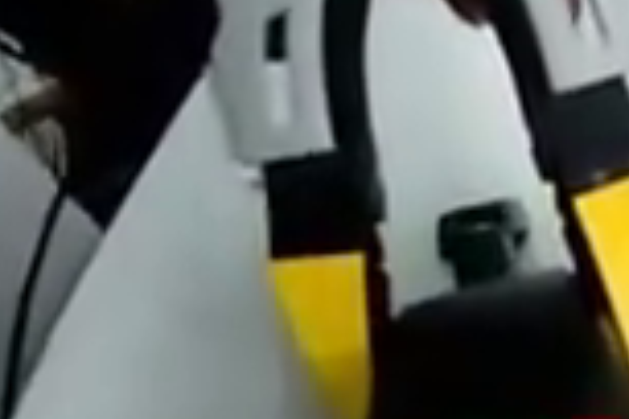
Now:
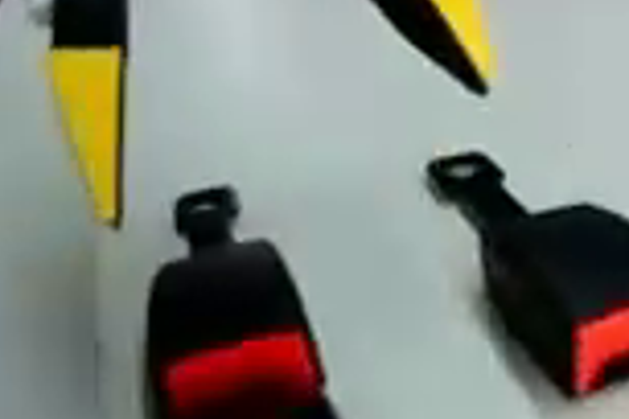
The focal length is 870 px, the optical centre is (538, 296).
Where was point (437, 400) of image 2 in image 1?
out of view
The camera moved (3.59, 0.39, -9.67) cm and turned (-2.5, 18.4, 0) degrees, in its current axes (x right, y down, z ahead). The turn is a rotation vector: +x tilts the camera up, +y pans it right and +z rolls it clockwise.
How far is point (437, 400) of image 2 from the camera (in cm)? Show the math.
In image 1: out of view, so can't triangulate
Estimated depth ~ 25.5 cm
